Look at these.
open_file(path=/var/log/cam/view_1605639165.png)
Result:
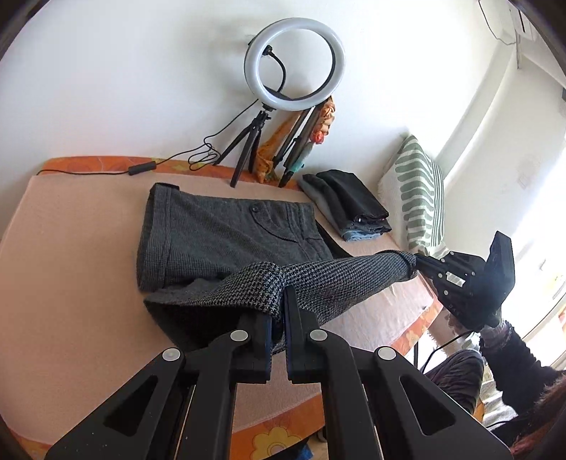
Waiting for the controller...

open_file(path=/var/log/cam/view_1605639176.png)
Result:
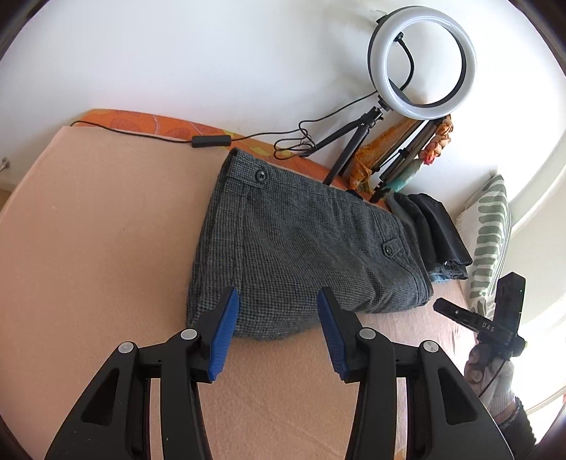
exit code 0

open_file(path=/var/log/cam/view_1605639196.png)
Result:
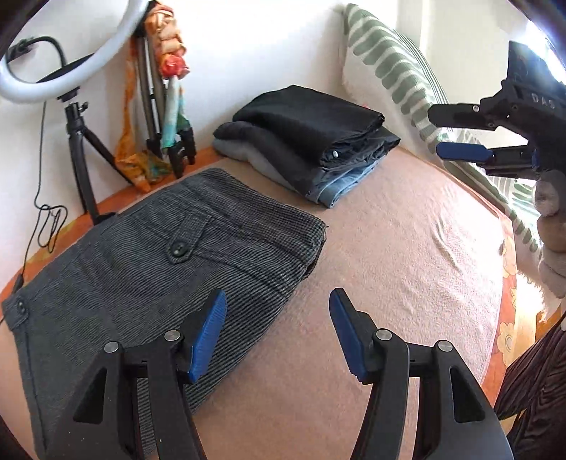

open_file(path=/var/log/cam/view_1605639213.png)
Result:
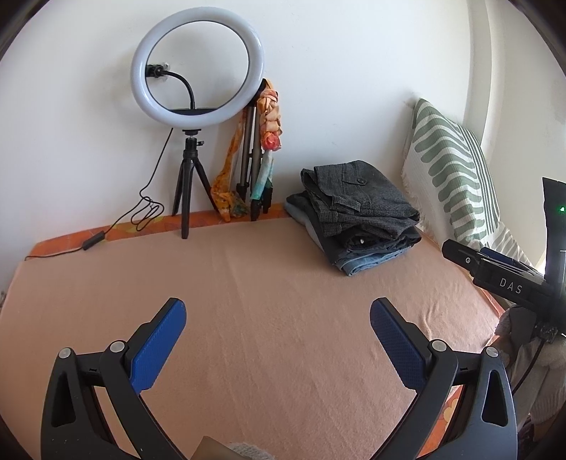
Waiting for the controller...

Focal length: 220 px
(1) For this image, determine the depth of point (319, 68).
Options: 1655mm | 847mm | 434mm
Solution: 434mm
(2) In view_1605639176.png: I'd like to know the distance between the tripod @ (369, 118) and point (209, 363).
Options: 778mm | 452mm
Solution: 452mm
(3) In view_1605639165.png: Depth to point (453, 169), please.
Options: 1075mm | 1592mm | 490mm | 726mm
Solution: 1075mm
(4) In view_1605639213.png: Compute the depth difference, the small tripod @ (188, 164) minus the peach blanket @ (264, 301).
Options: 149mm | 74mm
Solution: 74mm
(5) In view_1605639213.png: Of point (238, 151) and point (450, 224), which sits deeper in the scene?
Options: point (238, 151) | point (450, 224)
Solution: point (450, 224)
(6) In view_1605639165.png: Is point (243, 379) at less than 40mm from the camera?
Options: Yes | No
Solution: No
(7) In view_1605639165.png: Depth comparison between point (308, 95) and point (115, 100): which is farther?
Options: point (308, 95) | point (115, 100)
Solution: point (308, 95)
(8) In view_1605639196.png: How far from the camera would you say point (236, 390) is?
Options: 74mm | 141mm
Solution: 141mm
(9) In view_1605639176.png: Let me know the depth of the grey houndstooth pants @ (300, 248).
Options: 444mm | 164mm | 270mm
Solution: 270mm
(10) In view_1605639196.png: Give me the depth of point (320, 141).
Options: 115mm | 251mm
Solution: 251mm
